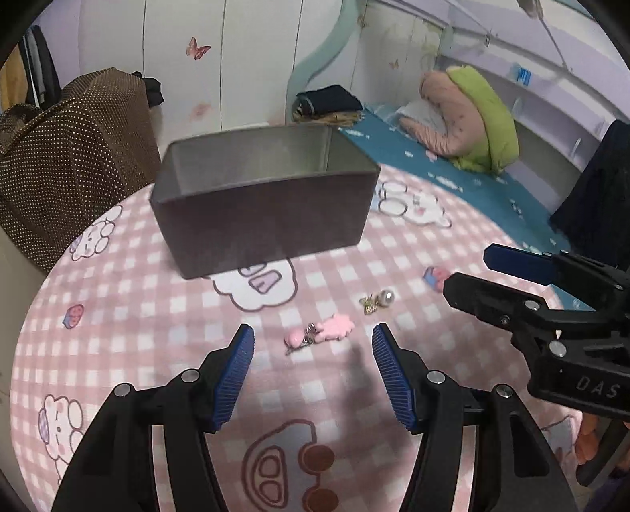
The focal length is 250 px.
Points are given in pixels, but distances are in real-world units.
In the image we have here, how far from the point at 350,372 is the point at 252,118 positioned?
1.457 metres

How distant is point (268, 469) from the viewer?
0.291 feet

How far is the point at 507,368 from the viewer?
0.432 ft

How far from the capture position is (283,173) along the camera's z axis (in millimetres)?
231

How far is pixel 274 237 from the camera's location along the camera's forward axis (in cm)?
16.3

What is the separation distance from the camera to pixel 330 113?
1.137 meters

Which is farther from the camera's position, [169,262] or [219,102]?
[219,102]

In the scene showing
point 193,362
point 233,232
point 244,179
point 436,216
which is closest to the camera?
point 193,362

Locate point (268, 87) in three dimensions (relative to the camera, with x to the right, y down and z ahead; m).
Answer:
(-0.258, -0.946, 1.141)

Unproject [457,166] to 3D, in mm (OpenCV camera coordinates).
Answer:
(748, -477, 1094)

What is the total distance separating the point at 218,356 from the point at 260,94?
57.12 inches

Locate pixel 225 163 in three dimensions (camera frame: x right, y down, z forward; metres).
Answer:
(-0.080, -0.083, 0.201)

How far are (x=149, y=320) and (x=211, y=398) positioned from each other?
0.106 meters

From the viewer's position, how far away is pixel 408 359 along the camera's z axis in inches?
3.29

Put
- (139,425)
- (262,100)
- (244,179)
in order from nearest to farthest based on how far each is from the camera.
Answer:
(139,425) → (244,179) → (262,100)

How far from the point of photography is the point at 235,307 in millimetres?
153

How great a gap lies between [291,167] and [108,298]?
0.200 metres

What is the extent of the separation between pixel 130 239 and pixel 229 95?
1.273 metres

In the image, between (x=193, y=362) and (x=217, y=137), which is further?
(x=217, y=137)

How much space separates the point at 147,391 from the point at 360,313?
0.428 feet

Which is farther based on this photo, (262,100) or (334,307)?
(262,100)

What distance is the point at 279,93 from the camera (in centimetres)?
119.9

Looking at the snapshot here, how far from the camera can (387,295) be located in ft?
0.523
